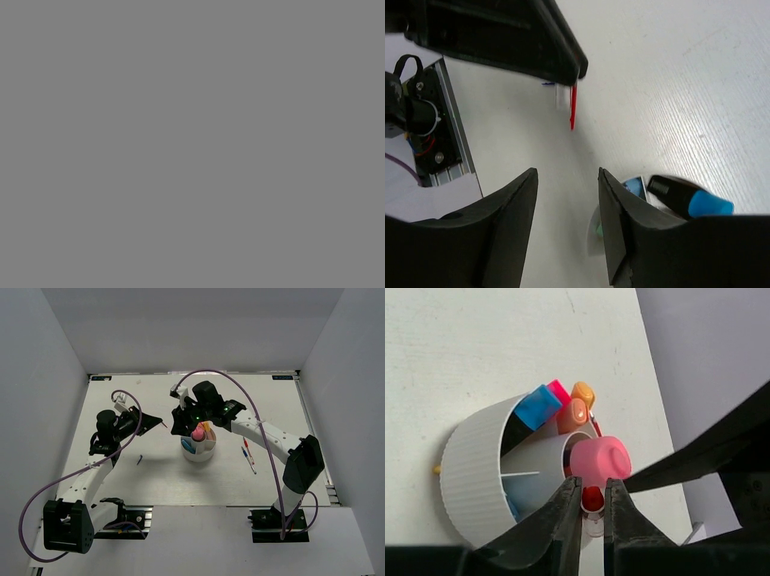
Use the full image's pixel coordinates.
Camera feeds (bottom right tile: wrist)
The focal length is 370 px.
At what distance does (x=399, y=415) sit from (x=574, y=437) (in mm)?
148

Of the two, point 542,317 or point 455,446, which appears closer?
point 455,446

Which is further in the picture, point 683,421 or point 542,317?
point 683,421

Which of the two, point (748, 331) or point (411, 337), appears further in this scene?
point (748, 331)

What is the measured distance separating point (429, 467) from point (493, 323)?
0.618ft

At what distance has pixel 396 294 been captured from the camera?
1.131 ft

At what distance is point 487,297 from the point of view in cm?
43.8

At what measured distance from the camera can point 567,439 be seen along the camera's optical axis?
30.7 centimetres

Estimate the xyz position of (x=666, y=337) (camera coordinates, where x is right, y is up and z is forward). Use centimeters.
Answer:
(20.5, 21.9, 84.9)

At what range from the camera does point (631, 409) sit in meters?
0.68

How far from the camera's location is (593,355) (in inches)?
23.96

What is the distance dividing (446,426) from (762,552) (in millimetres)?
355

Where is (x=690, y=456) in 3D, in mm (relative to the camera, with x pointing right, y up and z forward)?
(61, -13, 193)

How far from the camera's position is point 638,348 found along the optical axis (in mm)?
763

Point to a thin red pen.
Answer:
(591, 501)

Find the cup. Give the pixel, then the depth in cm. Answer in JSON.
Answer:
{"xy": [476, 478], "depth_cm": 28.9}

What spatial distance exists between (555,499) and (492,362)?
332 mm

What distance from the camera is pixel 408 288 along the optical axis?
0.36 m

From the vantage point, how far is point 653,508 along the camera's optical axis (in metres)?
0.68
